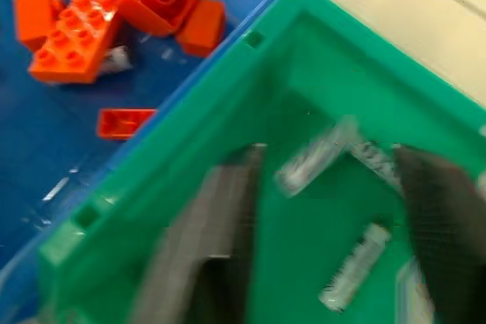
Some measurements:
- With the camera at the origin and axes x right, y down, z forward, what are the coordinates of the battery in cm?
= (3.2, 8.6, 17.9)
